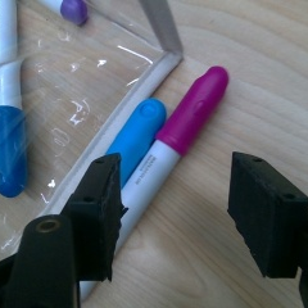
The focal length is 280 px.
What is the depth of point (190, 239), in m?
0.134
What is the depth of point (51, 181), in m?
0.152
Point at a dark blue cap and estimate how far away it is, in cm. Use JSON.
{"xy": [8, 154], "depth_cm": 14.2}
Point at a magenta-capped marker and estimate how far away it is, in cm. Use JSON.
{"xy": [189, 118], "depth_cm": 13.2}
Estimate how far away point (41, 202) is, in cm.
15.0
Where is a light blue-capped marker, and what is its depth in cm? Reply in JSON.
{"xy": [137, 131], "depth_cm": 13.4}
